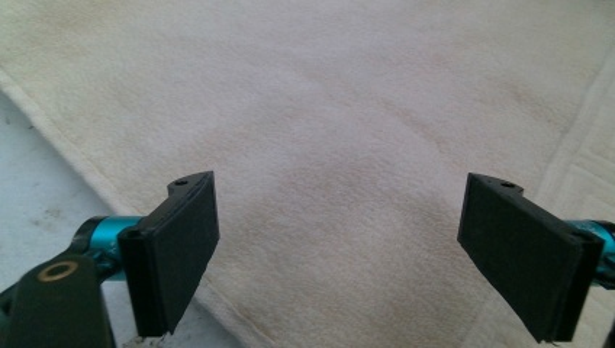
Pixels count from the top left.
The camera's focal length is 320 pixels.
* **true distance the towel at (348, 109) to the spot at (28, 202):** 6.0 inches
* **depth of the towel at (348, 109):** 6.4 inches
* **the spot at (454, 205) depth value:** 5.2 inches
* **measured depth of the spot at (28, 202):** 5.3 inches
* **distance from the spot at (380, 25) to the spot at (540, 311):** 7.1 inches
